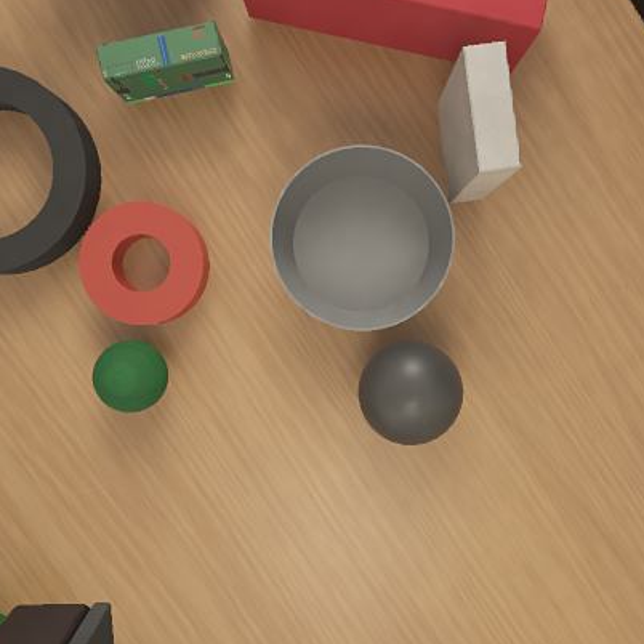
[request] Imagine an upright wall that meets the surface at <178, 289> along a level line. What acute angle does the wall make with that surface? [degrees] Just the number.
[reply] 90
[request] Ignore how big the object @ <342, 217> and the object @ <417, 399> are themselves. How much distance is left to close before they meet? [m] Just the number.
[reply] 0.011
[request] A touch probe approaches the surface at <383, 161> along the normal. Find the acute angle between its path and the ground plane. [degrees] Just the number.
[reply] 15
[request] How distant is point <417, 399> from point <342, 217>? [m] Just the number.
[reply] 0.115
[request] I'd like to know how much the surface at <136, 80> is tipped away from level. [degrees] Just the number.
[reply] 89
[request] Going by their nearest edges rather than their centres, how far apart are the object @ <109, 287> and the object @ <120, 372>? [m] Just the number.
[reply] 0.008
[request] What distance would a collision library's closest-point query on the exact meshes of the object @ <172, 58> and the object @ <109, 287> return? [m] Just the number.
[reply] 0.058
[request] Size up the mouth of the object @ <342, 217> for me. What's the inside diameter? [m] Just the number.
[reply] 0.094
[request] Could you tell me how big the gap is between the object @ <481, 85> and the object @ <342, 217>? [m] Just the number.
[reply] 0.008
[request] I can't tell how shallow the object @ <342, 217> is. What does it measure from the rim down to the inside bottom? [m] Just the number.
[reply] 0.032
